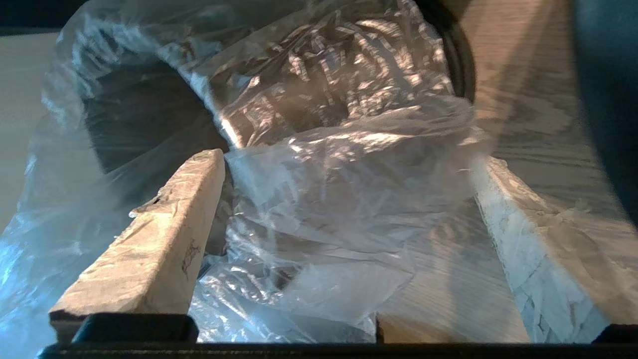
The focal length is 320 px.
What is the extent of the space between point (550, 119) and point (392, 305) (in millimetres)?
385

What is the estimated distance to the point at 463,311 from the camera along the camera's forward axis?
47.4 centimetres

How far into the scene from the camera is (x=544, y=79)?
0.316 m

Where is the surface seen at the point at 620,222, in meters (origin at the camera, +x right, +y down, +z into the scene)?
(0.303, 0.042, 0.318)

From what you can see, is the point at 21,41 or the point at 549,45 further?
the point at 21,41

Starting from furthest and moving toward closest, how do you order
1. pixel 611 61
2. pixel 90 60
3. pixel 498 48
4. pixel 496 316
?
pixel 496 316 > pixel 498 48 > pixel 611 61 > pixel 90 60

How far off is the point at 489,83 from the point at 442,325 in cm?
37.5

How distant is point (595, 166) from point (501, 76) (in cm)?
12.9

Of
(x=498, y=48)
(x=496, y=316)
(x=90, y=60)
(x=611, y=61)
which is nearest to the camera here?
(x=90, y=60)

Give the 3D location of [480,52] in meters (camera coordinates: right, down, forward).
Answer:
(0.174, -0.139, 0.343)

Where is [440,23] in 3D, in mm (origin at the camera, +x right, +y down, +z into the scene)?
(131, -170, 345)

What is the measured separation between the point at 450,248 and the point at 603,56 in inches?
10.81

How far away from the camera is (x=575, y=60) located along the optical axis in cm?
29.6

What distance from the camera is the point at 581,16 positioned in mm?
284

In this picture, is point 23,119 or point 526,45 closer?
point 526,45

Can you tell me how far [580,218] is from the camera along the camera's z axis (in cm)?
33.8

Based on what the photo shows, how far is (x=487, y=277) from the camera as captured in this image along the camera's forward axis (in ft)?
1.412

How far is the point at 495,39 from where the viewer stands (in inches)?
13.00

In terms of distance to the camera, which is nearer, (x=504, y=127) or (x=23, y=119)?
(x=504, y=127)

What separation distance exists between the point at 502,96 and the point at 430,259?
24.9 centimetres

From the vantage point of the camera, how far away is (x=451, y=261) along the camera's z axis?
1.496 ft

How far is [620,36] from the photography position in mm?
271

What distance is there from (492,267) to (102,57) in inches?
18.36
